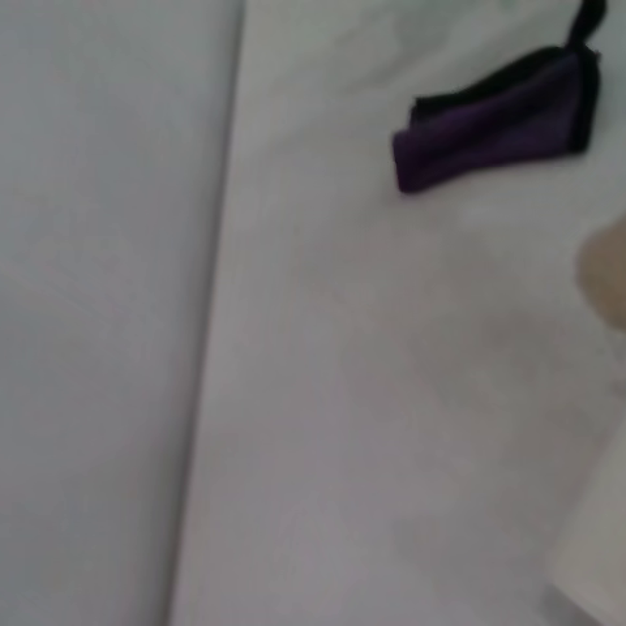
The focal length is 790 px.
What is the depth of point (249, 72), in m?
0.638
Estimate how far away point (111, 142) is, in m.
0.526
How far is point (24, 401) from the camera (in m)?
0.440
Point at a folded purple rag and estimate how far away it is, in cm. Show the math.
Pixel: (498, 124)
Opposite edges: (398, 185), (599, 66)
Apparent size = √((599 - 398)² + (185 - 66)²) = 234 px
Real size ≈ 13.2 cm
Distance from the camera = focal length × real size / apparent size = 790 × 13.2 / 234 = 44.6 cm
